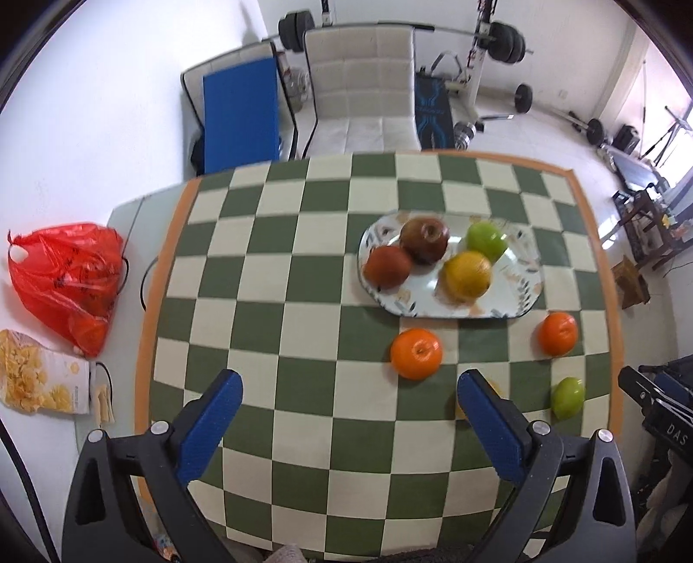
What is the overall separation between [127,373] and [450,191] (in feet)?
2.203

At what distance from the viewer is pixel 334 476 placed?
0.284m

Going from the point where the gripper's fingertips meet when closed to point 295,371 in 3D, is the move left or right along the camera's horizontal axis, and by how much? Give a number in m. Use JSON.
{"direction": "left", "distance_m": 0.069}

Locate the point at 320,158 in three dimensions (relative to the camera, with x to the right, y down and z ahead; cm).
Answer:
(-5.2, -25.4, 44.8)

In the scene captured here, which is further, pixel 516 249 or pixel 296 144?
pixel 296 144

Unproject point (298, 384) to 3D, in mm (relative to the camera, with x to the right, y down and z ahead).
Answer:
(-65, 117, 327)

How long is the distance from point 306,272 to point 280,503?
33.7cm

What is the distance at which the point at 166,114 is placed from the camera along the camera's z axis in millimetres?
634

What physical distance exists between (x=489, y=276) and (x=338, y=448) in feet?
0.931

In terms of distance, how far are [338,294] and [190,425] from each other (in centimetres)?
29.8

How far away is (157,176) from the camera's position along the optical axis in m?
0.681

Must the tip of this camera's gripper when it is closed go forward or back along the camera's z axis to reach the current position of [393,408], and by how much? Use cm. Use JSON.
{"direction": "forward", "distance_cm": 17.7}

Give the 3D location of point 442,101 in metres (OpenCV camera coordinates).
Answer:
(0.577, -1.191, 1.244)

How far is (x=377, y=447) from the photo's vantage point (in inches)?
11.51

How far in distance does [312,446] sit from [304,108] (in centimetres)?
207.5

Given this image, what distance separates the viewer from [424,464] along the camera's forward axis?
278 mm

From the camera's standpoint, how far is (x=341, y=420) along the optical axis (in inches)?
12.12

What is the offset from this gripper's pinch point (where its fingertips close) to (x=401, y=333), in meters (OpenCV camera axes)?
(0.063, 0.011, 0.175)

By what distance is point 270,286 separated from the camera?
375mm

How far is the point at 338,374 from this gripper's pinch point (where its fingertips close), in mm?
208

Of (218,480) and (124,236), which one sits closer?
(218,480)

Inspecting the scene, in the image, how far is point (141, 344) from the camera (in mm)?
365

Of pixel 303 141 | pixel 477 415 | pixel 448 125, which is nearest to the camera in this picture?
pixel 477 415

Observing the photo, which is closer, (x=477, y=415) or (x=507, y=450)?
(x=507, y=450)

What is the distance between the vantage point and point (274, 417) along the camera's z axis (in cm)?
31.5

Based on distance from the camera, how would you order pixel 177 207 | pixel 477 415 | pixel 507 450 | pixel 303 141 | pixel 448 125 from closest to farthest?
1. pixel 507 450
2. pixel 477 415
3. pixel 177 207
4. pixel 303 141
5. pixel 448 125

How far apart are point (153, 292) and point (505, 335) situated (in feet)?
1.917
